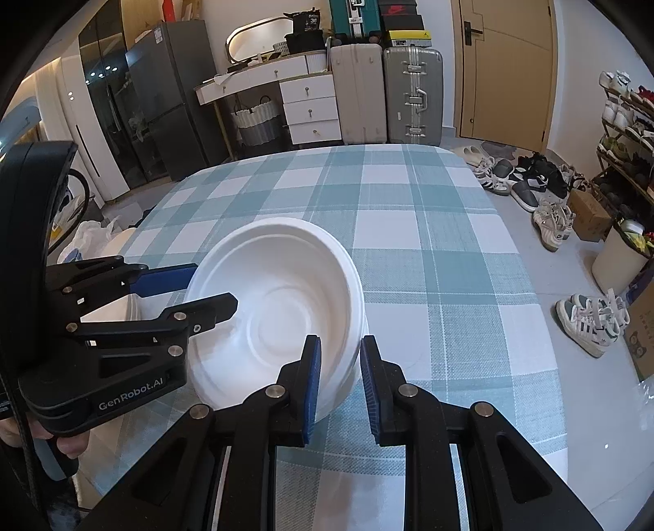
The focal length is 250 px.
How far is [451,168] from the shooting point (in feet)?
1.358

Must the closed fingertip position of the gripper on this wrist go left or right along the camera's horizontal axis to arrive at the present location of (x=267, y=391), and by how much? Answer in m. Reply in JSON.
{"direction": "left", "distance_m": 0.024}

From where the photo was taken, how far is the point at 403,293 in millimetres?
247

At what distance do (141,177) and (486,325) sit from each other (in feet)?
10.747

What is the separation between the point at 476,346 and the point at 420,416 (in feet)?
0.560

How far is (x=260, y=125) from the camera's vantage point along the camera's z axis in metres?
1.544

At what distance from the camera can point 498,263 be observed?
0.256 m

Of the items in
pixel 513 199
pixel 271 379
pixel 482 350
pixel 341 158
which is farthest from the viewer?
pixel 513 199

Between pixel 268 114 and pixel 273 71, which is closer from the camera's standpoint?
pixel 273 71

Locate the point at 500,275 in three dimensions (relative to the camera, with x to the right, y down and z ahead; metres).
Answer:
(0.184, -0.007, 0.244)

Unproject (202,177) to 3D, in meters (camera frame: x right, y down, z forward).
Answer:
(-0.359, -0.275, 0.551)

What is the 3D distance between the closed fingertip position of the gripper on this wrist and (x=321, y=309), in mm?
46

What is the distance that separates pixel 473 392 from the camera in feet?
0.566

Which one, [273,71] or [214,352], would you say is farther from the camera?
[273,71]

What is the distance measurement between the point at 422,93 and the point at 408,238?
1486 millimetres

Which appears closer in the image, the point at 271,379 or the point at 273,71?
the point at 271,379

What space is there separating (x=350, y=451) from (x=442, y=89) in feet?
5.751

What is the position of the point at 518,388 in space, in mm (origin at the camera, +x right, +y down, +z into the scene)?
(159, 94, 164)

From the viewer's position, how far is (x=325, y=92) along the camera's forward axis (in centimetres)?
130.2

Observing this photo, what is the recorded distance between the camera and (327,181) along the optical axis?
1.362 ft

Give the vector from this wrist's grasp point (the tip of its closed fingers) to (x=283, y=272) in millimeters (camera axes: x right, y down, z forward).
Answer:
(-42, -44, 53)

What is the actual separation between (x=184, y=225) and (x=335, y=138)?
1518mm

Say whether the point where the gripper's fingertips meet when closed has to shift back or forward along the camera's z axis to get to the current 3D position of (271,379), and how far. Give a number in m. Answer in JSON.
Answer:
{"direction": "forward", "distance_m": 0.028}

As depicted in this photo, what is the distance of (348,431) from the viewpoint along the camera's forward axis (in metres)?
0.170

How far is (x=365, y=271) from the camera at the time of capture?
10.73 inches

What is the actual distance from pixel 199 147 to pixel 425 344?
7.349 ft

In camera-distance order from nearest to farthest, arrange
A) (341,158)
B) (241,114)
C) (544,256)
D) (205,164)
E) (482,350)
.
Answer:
(482,350) → (341,158) → (544,256) → (241,114) → (205,164)
